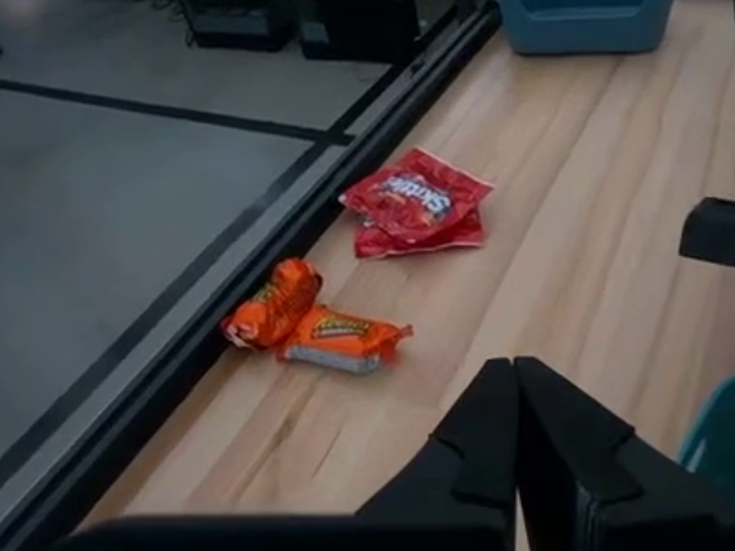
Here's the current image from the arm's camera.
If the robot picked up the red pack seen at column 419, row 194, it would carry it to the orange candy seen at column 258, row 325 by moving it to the left in the frame.
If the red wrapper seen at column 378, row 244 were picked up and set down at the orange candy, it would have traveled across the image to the left.
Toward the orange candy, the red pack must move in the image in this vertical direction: down.
